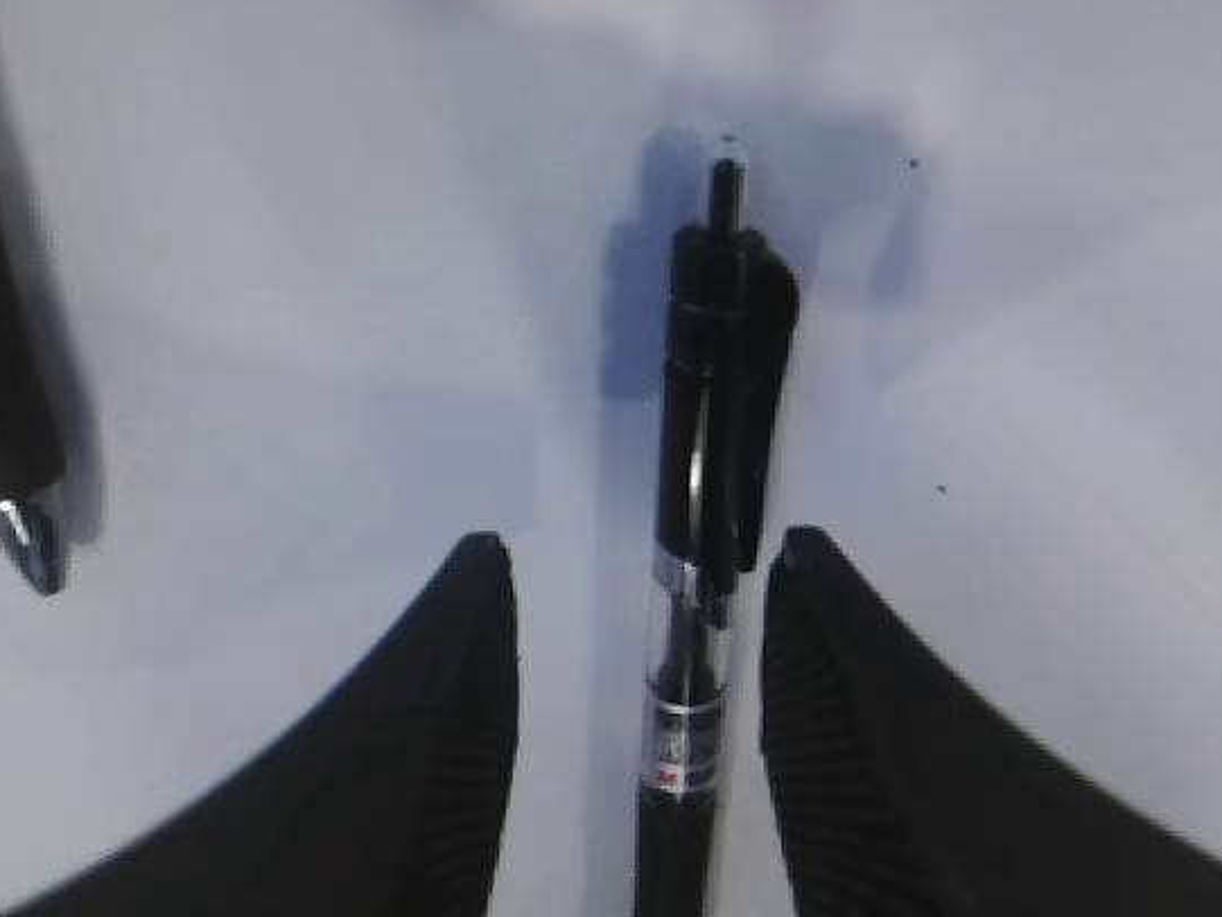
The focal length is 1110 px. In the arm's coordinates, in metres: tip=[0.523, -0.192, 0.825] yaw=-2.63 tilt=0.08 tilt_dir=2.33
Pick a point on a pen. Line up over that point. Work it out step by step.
Pen: pixel (735, 294)
Going straight down, the gripper lands at: (626, 416)
Error right in the picture ≈ 0.012 m
Error up in the picture ≈ 0.022 m
Picture right, in the arm's axes = (cos(yaw), sin(yaw)) = (cos(-2.63), sin(-2.63)) = (-0.872, -0.490)
Picture up, in the arm's axes = (-sin(yaw), cos(yaw)) = (0.490, -0.872)
Move = error right · picture right + error up · picture up = 0.012 · (-0.872, -0.490) + 0.022 · (0.490, -0.872) = (0.000, -0.025) m
Target = tip + move = (0.523, -0.192) + (0.000, -0.025) = (0.523, -0.217) m
Distance to move = √(0.000² + (-0.025)²) = 0.025 m
Already lined up (within 0.02 m)? 0.025 ≥ 0.02, so no
